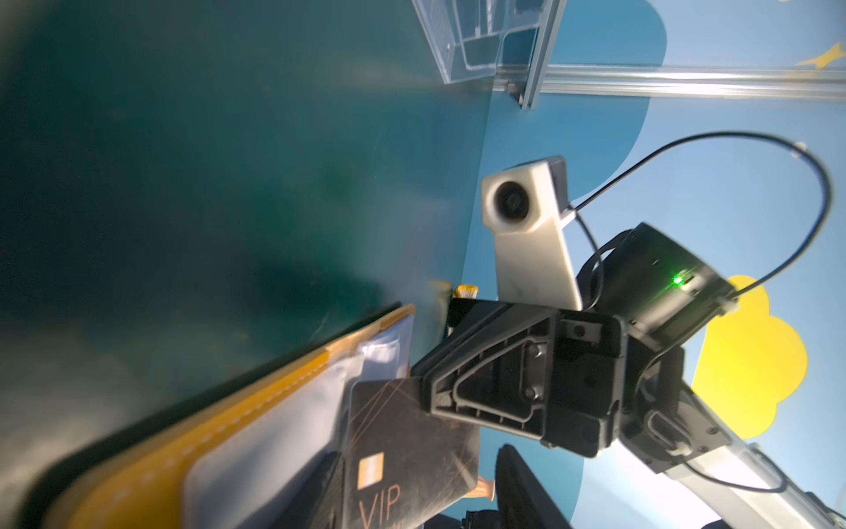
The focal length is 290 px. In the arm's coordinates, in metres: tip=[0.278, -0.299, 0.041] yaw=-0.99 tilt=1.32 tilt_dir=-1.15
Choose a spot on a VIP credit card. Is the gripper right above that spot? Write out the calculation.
VIP credit card: pixel (402, 457)
Going straight down, the gripper lands at: (343, 445)
Gap right in the picture ≈ 0.011 m
Gap up in the picture ≈ -0.020 m
Picture right, in the arm's axes = (cos(yaw), sin(yaw)) = (cos(-0.99), sin(-0.99)) = (0.549, -0.836)
Picture up, in the arm's axes = (-sin(yaw), cos(yaw)) = (0.836, 0.549)
Move = gap right × picture right + gap up × picture up = 0.011 × (0.549, -0.836) + (-0.020) × (0.836, 0.549) = (-0.011, -0.020) m
Goal = tip + move = (0.278, -0.299) + (-0.011, -0.020) = (0.267, -0.319) m
Distance to move = √((-0.011)² + (-0.020)²) = 0.023 m
Lined up (within 0.02 m)? 0.023 ≥ 0.02, so no
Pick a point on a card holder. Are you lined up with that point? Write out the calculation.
Card holder: pixel (239, 413)
Going straight down, the gripper lands at: (343, 445)
Gap right in the picture ≈ -0.021 m
Gap up in the picture ≈ 0.043 m
Picture right, in the arm's axes = (cos(yaw), sin(yaw)) = (cos(-0.99), sin(-0.99)) = (0.549, -0.836)
Picture up, in the arm's axes = (-sin(yaw), cos(yaw)) = (0.836, 0.549)
Move = gap right × picture right + gap up × picture up = -0.021 × (0.549, -0.836) + 0.043 × (0.836, 0.549) = (0.024, 0.041) m
Goal = tip + move = (0.278, -0.299) + (0.024, 0.041) = (0.302, -0.258) m
Distance to move = √(0.024² + 0.041²) = 0.048 m
Lined up (within 0.02 m)? 0.048 ≥ 0.02, so no
